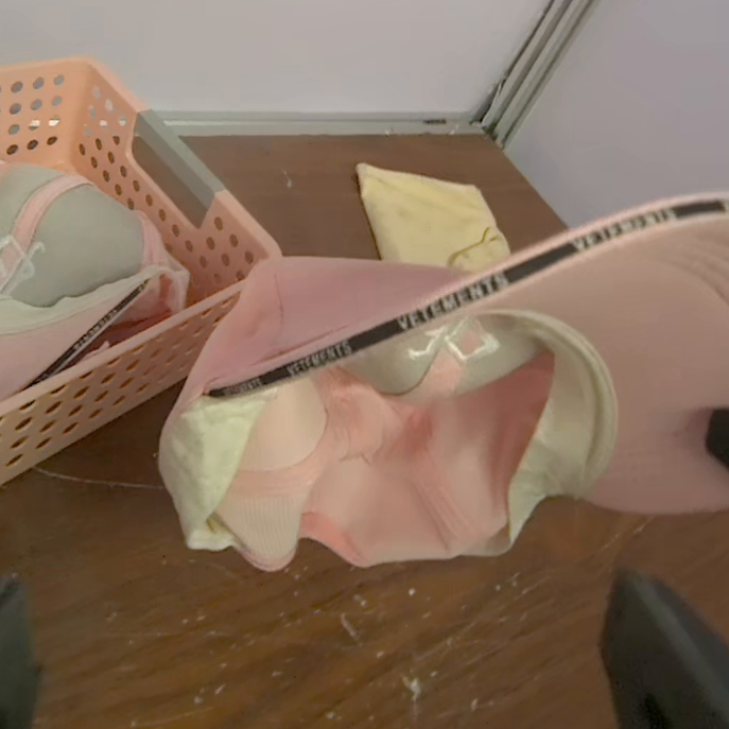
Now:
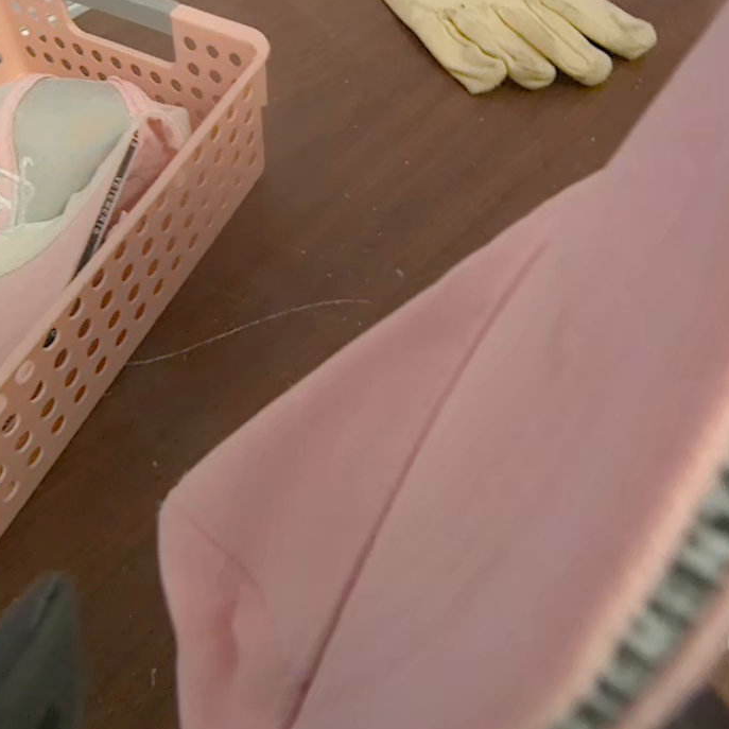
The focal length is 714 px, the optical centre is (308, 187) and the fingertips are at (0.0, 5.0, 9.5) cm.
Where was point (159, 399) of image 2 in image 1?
[45, 516]
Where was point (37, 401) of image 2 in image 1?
out of view
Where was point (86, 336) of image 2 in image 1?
[20, 431]
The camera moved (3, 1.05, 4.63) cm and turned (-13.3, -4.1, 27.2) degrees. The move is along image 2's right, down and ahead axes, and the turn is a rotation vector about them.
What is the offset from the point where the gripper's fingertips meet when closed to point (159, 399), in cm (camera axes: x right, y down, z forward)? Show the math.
Same point in image 1: (45, 516)
Lens distortion: small, but non-square pixels can throw off triangulation
Depth ≈ 33.8 cm
Right of the camera ≈ -7.0 cm
Down from the camera ≈ 9.3 cm
Offset = (right, down, depth) − fingertips = (-7.0, 9.3, 33.8) − (0.0, 5.0, 9.5) = (-7.0, 4.3, 24.3) cm
Between the fingers? no
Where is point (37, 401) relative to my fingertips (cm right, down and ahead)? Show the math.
Same point in image 1: out of view, so can't triangulate
Depth ≈ 29.1 cm
Right of the camera ≈ -11.0 cm
Down from the camera ≈ 8.1 cm
Offset = (right, down, depth) − fingertips = (-11.0, 8.1, 29.1) − (0.0, 5.0, 9.5) = (-11.0, 3.1, 19.6) cm
Between the fingers? no
